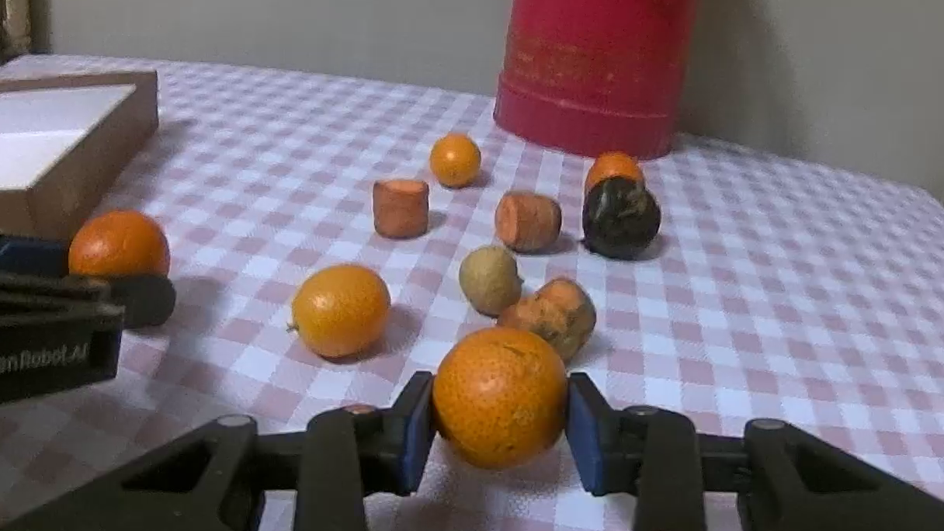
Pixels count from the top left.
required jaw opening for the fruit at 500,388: 3.0 cm
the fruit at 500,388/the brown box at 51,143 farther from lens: the brown box
